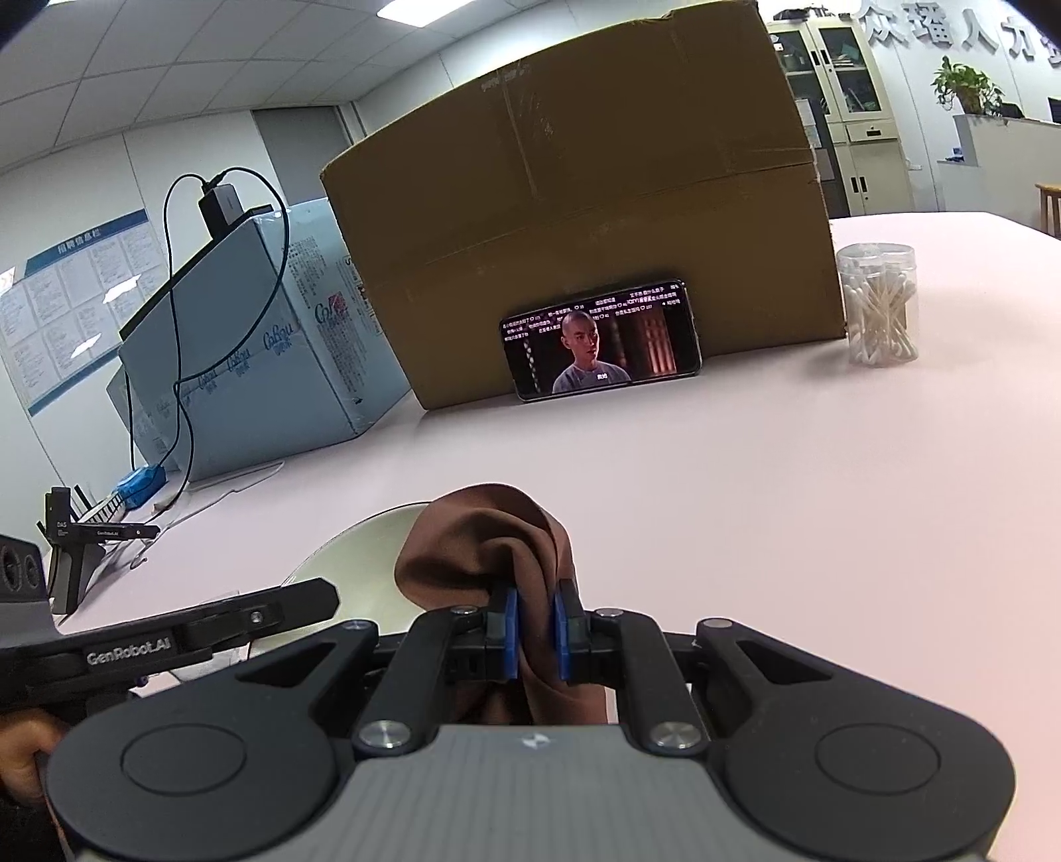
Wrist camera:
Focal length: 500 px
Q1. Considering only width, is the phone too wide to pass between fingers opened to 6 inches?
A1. No.

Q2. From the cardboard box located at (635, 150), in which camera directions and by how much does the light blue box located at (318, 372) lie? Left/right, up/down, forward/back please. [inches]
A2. left: 13.0, down: 5.2 and forward: 8.6

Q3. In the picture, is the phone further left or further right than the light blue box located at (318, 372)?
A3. right

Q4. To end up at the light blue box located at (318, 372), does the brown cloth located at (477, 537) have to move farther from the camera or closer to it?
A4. farther

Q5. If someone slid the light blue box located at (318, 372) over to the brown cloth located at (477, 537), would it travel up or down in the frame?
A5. down

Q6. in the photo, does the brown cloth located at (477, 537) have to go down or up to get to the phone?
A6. up

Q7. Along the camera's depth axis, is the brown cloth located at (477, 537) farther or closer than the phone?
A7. closer

